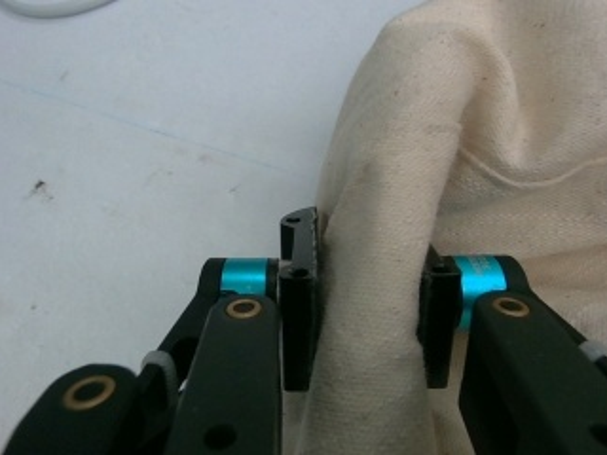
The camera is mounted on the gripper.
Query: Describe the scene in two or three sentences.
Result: A black gripper with bright blue cylindrical parts has its two jaws on either side of a fold of cream woven fabric. The fabric fills much of the right side of the view. On the left is a pale surface with a few small dark marks, and part of a white curved object shows at the top.
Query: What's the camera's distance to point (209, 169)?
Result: about 15.8cm
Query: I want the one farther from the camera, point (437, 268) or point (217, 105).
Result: point (217, 105)
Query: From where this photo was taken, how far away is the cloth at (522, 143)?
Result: about 10.3cm
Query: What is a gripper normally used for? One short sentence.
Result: It is used to grasp and hold objects.
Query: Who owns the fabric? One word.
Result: Unknown
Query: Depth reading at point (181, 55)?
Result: about 18.1cm
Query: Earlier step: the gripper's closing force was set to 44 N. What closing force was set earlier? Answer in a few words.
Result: 44 N
